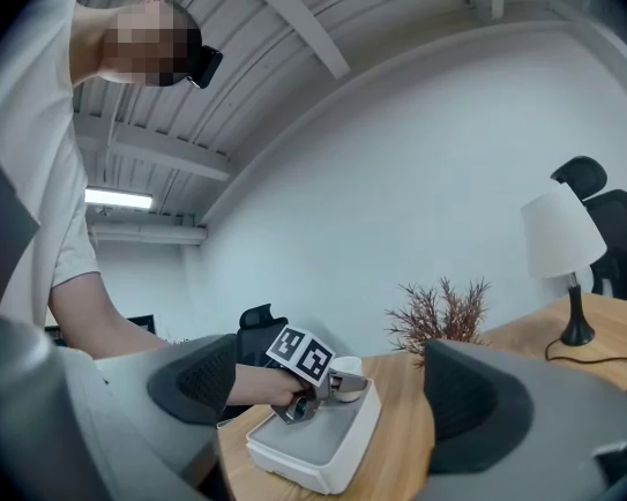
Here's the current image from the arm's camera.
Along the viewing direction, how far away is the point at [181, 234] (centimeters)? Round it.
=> 241cm
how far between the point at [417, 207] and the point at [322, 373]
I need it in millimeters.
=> 1046mm
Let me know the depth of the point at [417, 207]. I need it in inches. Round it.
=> 37in
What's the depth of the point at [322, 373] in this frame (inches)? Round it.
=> 9in
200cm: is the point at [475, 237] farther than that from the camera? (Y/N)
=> N
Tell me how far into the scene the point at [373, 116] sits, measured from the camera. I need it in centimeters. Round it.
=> 108cm
